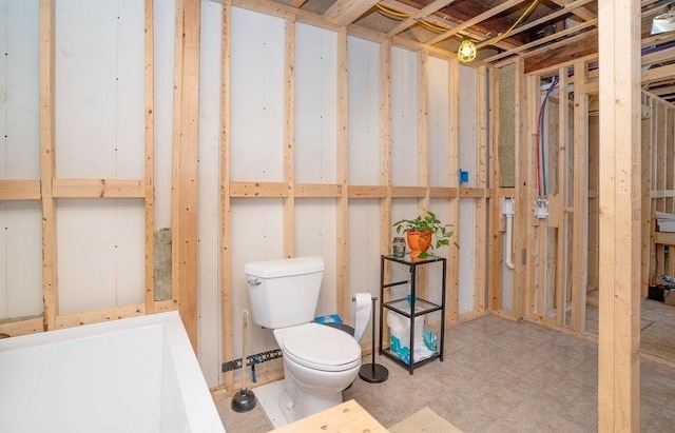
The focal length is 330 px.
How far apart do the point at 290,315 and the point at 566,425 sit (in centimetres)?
160

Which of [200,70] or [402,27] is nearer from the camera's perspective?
[200,70]

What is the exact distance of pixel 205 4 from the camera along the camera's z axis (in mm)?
1987

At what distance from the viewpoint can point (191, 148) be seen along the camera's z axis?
1904 mm

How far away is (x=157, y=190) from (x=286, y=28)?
134 cm

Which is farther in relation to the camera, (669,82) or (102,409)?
(669,82)

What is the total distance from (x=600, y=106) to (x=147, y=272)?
2.15 m

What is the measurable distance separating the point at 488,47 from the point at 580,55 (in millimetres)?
778

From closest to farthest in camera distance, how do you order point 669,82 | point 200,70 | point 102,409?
1. point 102,409
2. point 200,70
3. point 669,82

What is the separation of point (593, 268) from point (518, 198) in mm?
1737

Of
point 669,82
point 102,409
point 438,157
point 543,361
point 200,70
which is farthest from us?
point 669,82

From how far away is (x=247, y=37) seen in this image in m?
2.12

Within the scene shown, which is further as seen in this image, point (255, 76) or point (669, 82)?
point (669, 82)

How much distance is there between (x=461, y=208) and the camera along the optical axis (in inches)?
127

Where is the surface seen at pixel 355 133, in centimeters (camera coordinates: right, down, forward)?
(14, -65, 258)

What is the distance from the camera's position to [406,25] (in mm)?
2490

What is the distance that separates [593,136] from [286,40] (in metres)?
3.87

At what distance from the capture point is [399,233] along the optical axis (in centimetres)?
274

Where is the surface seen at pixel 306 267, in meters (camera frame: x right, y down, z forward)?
(-0.19, 0.31, 2.05)

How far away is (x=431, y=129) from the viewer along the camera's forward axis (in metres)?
3.00

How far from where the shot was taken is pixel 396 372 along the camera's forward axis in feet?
7.60

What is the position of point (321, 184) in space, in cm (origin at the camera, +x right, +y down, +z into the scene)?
(-12, -22, 235)

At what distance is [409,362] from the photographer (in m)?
2.33
